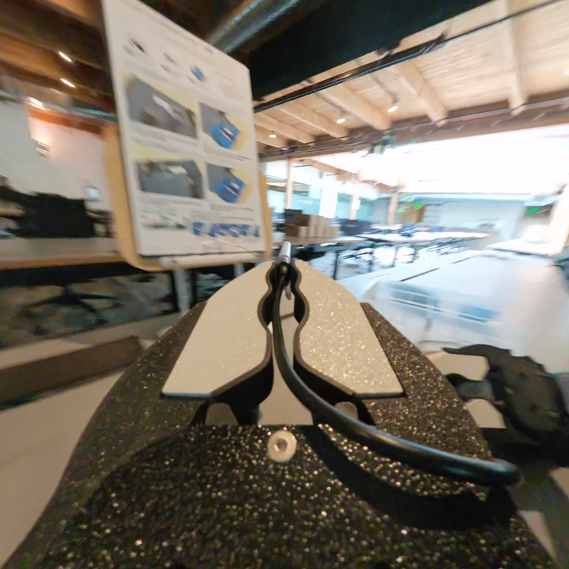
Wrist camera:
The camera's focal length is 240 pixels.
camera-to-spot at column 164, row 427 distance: 0.056 m
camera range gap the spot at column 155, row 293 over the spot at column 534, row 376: 2.554 m
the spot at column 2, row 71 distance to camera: 4.166 m
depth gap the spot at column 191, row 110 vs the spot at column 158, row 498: 0.438 m
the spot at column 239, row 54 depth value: 3.027 m
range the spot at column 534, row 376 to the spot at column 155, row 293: 3.114 m
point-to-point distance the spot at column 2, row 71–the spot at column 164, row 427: 7.408 m
